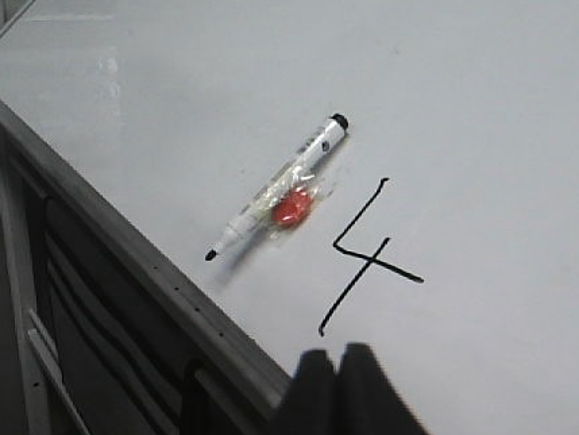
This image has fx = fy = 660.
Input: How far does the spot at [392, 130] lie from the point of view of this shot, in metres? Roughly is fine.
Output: approximately 0.43 m
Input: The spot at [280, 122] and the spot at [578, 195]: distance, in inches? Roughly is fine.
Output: approximately 9 in
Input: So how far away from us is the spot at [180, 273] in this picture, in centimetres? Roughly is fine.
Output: approximately 47 cm
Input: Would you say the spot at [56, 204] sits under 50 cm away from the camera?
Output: no
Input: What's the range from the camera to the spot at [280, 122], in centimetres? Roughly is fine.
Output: approximately 50 cm
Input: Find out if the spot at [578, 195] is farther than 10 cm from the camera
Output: yes
